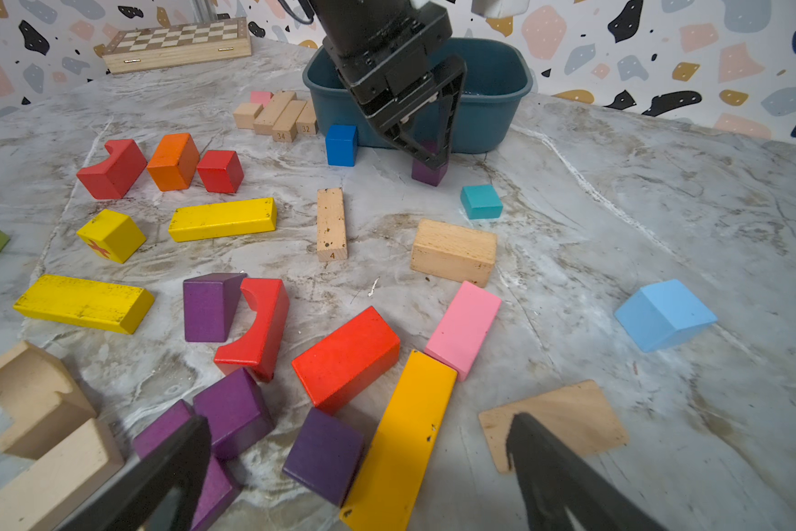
Q1. In the gripper frame, how far must I translate up or down so I'm aligned with the purple cube at pixel <323, 452>?
A: 57 millimeters down
B: 57 millimeters up
A1. A

Q2. distance left right from fingers to the purple cube at pixel <323, 452>?
A2. 19 millimeters to the left.

Q3. remaining end effector advance to the purple cube at pixel <323, 452>?
A: 52 millimeters
B: 30 millimeters
A3. B

